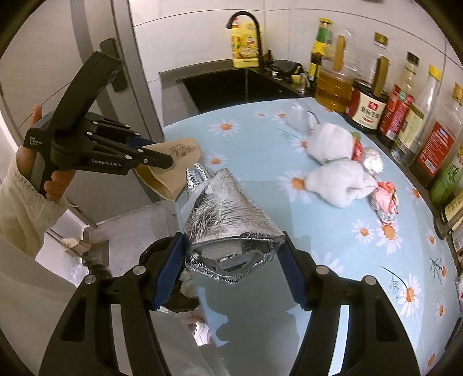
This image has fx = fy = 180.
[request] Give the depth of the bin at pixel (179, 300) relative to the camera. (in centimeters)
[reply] 46.7 cm.
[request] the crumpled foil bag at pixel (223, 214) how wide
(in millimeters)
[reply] 68 mm.
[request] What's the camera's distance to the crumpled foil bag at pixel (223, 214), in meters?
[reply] 0.105 m.
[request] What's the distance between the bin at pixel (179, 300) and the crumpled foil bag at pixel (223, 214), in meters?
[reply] 0.512 m.
